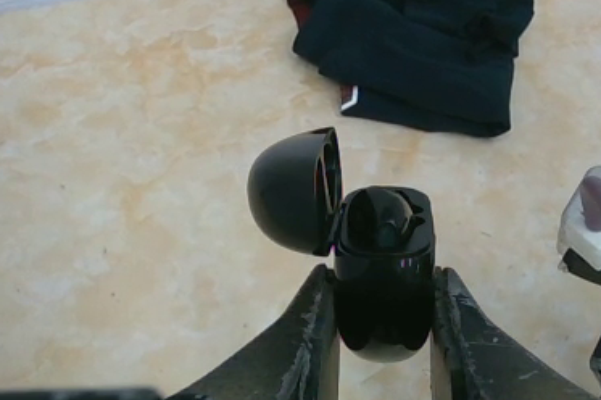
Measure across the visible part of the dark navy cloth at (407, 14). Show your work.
Actual span ≈ 20.9 cm
Edges: (290, 0), (525, 28)
Span in pixels = √((525 - 290)² + (28 - 0)²) = 237 px
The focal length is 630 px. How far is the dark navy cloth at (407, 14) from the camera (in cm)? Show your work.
Distance = focal length · actual span / span in pixels = 630 · 20.9 / 237 = 55.6 cm
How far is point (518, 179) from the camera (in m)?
0.49
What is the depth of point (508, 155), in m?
0.50
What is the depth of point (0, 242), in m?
0.39
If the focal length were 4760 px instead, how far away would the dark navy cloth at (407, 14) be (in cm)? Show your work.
Distance = focal length · actual span / span in pixels = 4760 · 20.9 / 237 = 419.8 cm
